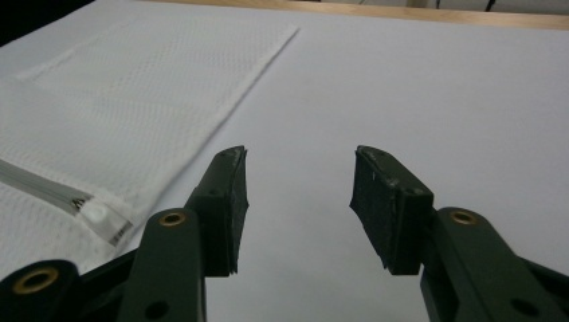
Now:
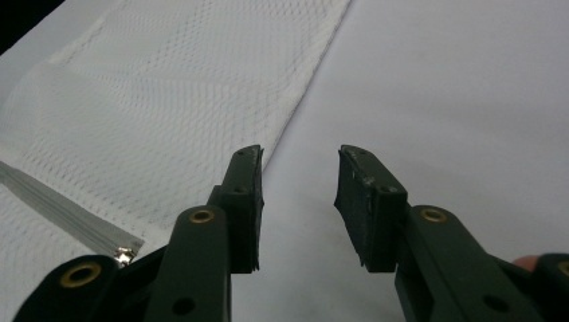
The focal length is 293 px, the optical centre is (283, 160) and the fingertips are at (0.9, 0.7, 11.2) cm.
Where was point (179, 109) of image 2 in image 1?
[132, 121]
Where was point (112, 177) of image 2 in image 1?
[70, 160]
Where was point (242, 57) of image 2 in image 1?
[187, 89]
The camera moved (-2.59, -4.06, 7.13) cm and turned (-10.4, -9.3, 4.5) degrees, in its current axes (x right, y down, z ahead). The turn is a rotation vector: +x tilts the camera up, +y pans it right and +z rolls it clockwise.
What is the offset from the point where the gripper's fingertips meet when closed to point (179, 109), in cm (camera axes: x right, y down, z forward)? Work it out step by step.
Same point in image 1: (132, 121)
Lens distortion: small
Corrected for the turn = (132, 121) rotated by (10.4, 9.3, -4.5) degrees = (179, 80)
Parallax in y = 80 − 109 = -29 px
Pixels from centre = 80 − 160 = -80 px
Depth = (focal length × move down − pixels from centre × move ahead) / parallax = (293 × (-4.06) − (-80) × 7.13) / (-29) = (-1189.58 − (-570.4)) / (-29) = -619.18 / (-29) = 21.4 cm
Right of the camera = (x − centre x) × depth / focal length = (179 − 283) × 21.4 / 293 = -7.6 cm
Down from the camera = (y − centre y) × depth / focal length = (109 − 160) × 21.4 / 293 = -3.7 cm
From the fingertips = (right, down, depth) − fingertips = (-7.6, -3.7, 21.4) − (0.9, 0.7, 11.2) = (-8.5, -4.4, 10.2) cm
Between the fingers? no
